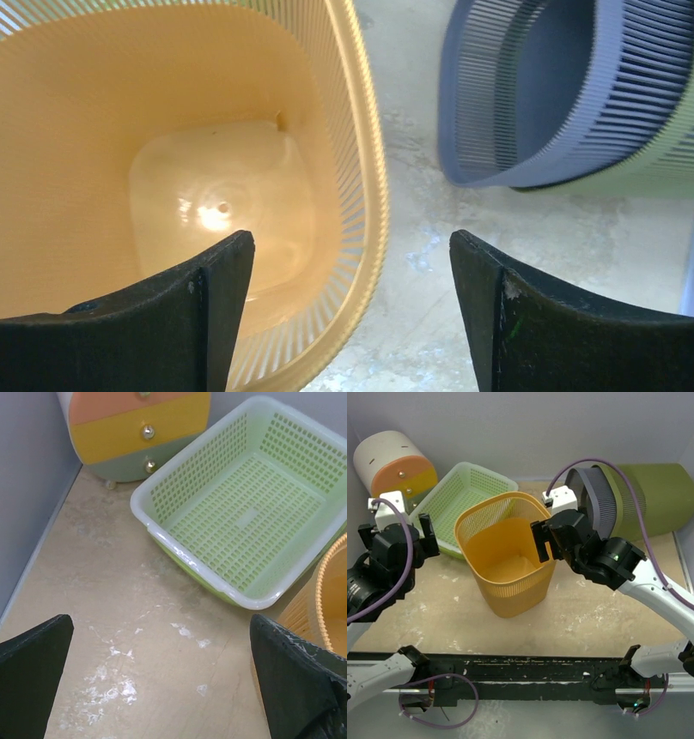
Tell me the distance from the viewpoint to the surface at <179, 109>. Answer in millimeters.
387 mm.

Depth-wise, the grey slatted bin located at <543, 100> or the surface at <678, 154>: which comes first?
The surface at <678, 154>.

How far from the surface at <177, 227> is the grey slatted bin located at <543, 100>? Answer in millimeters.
479 mm.

